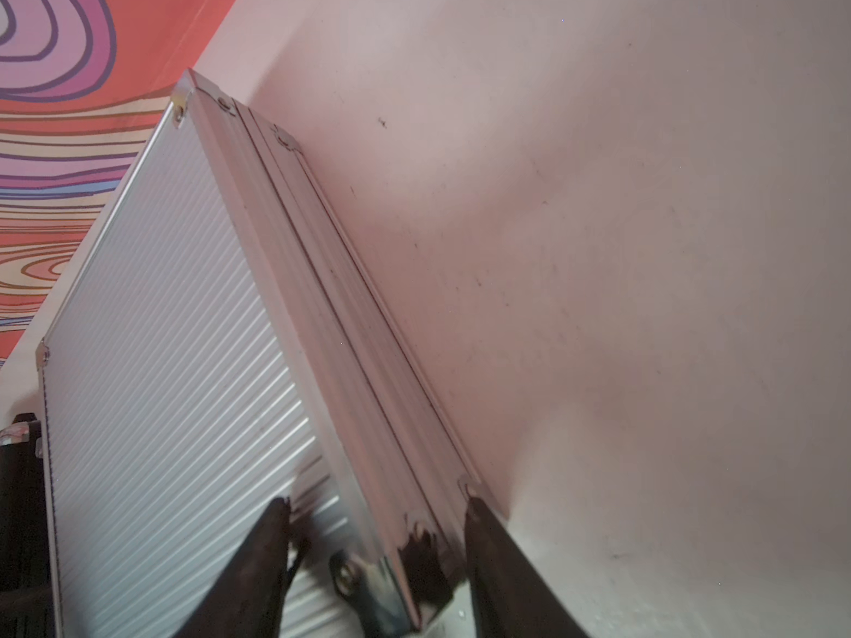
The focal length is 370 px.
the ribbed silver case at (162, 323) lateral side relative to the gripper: Left.
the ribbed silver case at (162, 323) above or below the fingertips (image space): Above.
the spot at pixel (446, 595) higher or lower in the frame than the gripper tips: Lower.
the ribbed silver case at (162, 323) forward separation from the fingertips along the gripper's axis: 6.9 centimeters.
